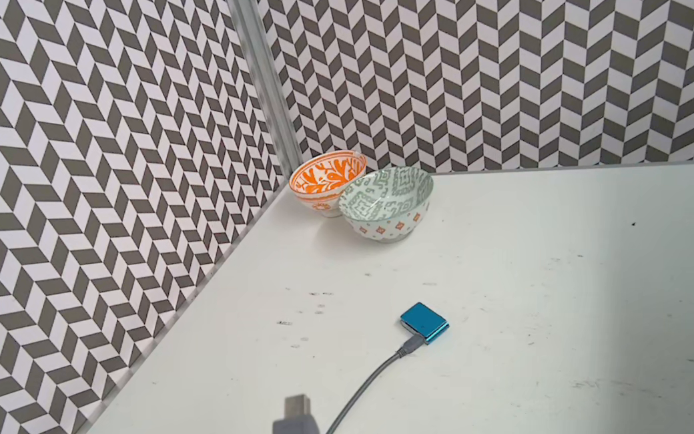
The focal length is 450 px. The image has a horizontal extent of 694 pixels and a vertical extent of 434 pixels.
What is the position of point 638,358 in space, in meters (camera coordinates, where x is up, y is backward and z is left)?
(-0.106, -0.381, -0.223)

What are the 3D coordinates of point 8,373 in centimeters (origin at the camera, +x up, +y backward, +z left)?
(-14.6, -38.5, 33.6)

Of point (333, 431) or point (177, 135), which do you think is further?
point (177, 135)

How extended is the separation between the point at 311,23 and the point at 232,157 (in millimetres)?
227

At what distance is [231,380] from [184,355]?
83 millimetres

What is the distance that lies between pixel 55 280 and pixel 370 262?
0.36m

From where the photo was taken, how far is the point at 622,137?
680 mm

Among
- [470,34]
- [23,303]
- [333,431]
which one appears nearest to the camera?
[333,431]

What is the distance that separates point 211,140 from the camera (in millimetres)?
662

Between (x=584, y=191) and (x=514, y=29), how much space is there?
222 millimetres

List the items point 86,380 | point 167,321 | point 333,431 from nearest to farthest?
point 333,431 < point 86,380 < point 167,321

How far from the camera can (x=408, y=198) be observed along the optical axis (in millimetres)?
606

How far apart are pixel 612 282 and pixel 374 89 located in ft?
1.42

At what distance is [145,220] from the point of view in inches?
21.52

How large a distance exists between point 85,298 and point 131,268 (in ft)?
0.23

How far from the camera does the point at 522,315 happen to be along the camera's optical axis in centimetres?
44.0

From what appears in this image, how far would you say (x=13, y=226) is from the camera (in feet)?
1.31

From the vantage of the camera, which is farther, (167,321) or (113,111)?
(167,321)

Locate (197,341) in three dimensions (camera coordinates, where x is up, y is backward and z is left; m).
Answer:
(-0.142, -0.505, 0.178)

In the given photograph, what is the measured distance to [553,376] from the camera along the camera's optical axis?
1.252 feet

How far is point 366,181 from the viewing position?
0.62m

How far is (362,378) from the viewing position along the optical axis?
416mm

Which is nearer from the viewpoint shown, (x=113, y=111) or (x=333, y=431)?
(x=333, y=431)
